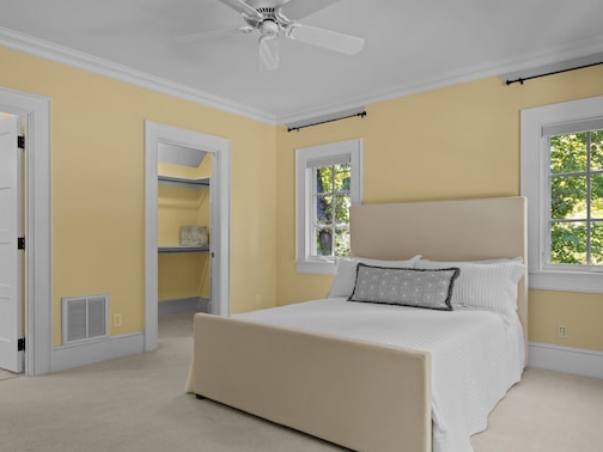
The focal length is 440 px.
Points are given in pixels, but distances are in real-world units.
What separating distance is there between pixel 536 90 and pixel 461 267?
1.61 m

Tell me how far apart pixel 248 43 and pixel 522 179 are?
2494 millimetres

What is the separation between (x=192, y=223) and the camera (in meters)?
6.37

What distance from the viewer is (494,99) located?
385 centimetres

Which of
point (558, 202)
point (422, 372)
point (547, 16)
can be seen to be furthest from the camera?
point (558, 202)

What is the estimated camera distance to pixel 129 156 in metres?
3.95

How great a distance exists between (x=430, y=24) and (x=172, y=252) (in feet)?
14.4

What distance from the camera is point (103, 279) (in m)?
3.75

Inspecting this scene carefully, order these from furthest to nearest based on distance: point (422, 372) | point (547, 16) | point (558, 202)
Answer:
point (558, 202) > point (547, 16) > point (422, 372)

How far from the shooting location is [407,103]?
14.3 ft

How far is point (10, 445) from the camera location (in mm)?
2197

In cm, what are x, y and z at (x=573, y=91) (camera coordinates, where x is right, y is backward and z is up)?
(213, -349, 106)

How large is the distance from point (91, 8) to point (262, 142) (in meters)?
2.68

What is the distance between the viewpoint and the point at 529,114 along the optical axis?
144 inches

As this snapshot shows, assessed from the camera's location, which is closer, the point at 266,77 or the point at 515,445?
the point at 515,445

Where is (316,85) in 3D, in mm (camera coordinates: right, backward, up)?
(145, -4327, 1386)

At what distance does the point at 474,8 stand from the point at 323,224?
2769mm

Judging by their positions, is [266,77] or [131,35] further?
[266,77]

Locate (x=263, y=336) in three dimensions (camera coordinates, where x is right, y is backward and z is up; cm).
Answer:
(-22, -250, -64)

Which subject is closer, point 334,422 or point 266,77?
point 334,422

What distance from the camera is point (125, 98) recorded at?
3.92 m

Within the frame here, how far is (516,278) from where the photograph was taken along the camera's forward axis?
3351 millimetres

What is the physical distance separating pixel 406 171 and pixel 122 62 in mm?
2789
